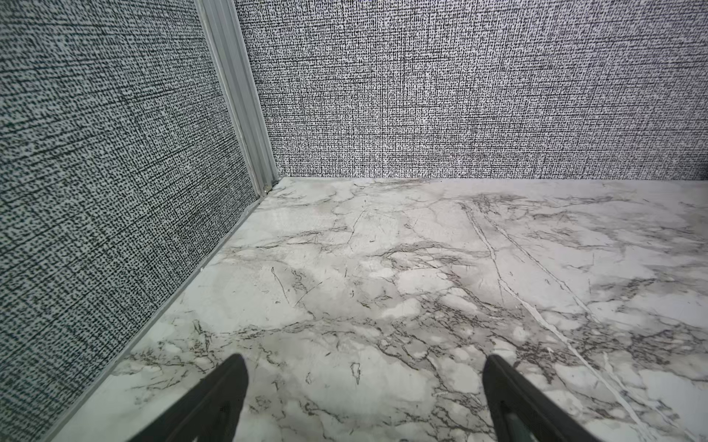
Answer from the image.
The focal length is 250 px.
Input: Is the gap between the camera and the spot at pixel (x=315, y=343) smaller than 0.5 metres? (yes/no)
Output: yes
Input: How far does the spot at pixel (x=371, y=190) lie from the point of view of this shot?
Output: 0.437 metres.
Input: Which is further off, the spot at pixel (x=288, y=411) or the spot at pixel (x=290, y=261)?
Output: It's the spot at pixel (x=290, y=261).
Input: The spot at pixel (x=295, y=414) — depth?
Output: The depth is 0.181 metres.
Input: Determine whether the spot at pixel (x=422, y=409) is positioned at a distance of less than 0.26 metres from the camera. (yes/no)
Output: yes
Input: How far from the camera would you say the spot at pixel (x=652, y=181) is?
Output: 0.407 metres.
